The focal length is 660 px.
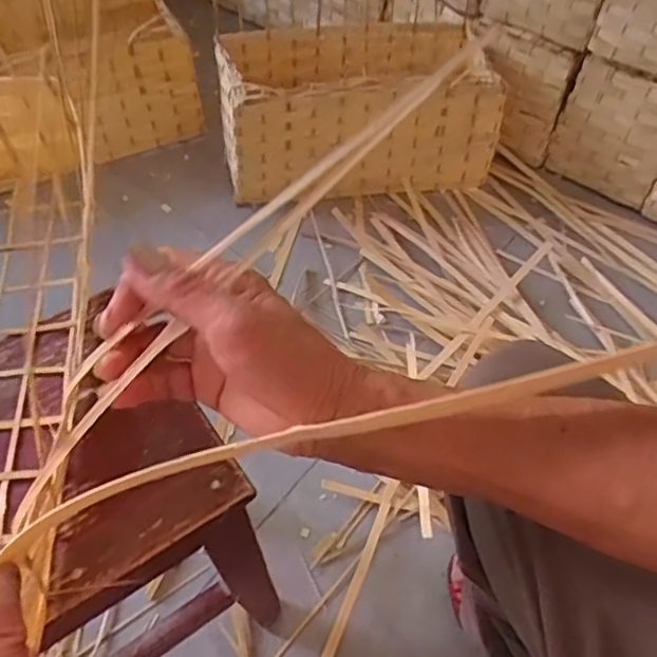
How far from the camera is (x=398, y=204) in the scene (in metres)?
1.127

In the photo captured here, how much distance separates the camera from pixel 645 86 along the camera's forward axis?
3.224 ft

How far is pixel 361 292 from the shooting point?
1007 mm

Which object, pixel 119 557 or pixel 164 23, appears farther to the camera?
pixel 164 23

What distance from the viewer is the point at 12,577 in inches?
11.58

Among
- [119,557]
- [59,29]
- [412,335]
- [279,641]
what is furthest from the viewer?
[59,29]

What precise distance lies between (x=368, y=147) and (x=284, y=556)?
0.641 metres

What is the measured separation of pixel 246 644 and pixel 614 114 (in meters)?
0.926

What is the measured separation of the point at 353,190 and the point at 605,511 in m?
0.883

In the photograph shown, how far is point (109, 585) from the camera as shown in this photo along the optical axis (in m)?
0.406

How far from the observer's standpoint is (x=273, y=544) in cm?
80.0

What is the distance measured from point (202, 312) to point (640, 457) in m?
0.203

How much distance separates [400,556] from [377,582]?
0.040 meters

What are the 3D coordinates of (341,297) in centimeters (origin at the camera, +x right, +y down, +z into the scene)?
(2.0, -4.8, 101.3)

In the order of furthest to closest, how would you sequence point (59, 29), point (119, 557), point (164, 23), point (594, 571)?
1. point (59, 29)
2. point (164, 23)
3. point (119, 557)
4. point (594, 571)

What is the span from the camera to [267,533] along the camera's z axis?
80.9 cm

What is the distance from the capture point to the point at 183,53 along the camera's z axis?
44.51 inches

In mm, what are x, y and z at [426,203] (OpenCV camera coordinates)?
(166, -213, 1128)

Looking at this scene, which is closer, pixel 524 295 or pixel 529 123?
pixel 524 295

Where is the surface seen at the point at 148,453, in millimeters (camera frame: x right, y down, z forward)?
(-123, 86, 455)

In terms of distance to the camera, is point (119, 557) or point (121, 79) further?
point (121, 79)

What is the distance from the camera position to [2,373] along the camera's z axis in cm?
49.0

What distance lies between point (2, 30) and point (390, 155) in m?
0.747
